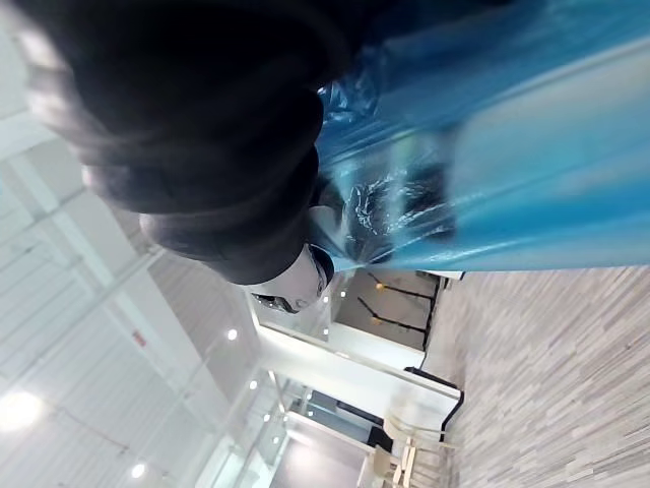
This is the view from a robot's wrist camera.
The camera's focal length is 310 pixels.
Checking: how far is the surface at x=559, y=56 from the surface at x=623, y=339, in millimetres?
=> 1516 mm
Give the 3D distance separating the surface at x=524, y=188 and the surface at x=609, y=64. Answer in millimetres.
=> 52 mm
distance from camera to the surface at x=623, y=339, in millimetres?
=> 1129 mm
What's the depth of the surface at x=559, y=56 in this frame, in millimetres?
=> 116 mm
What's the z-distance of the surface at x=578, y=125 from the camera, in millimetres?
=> 121 mm
